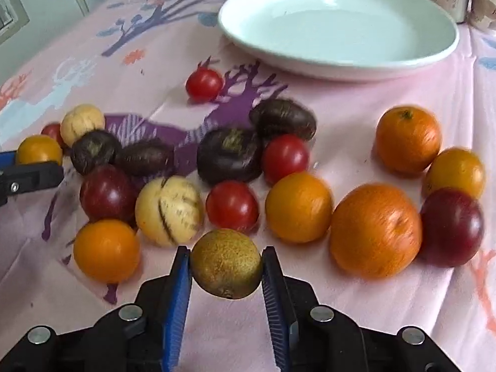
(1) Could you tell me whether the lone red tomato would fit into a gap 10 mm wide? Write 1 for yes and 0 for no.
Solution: 0
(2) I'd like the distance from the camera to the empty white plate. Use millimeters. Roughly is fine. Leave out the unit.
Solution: 289
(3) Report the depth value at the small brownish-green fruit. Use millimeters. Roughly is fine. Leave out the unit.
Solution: 105
